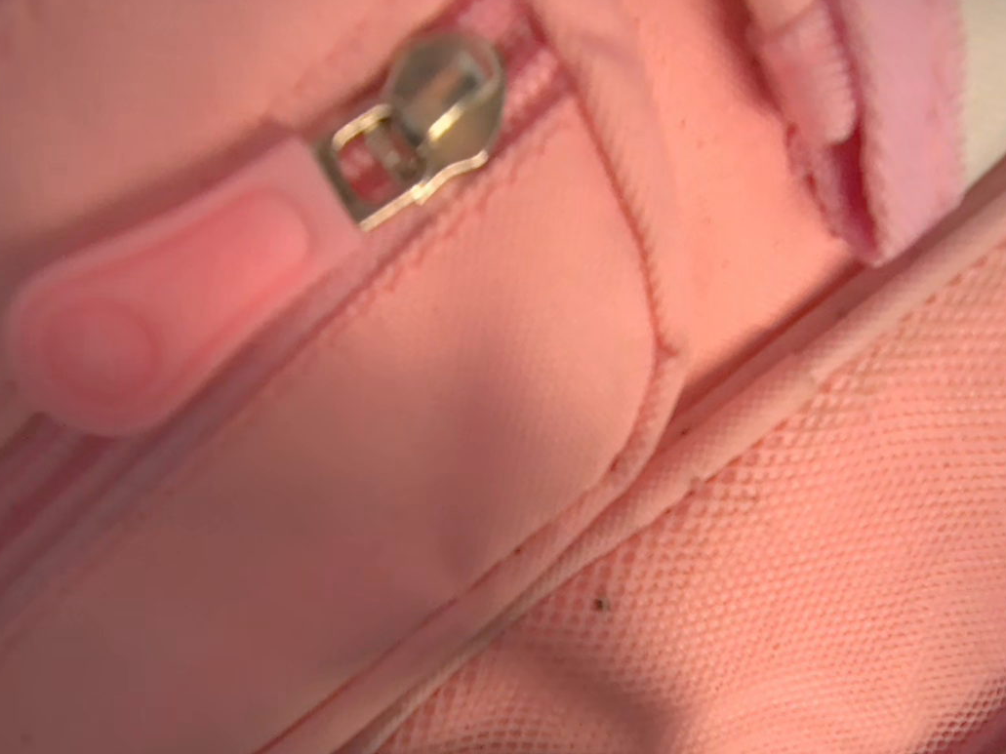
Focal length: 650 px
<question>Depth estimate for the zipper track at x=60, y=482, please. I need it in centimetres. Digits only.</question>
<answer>6.6</answer>
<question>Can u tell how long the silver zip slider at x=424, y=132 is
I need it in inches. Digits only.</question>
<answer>0.8</answer>
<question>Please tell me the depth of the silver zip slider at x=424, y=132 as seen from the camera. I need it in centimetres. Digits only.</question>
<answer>6.2</answer>
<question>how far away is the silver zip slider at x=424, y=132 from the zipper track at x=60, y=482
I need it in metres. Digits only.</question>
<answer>0.049</answer>
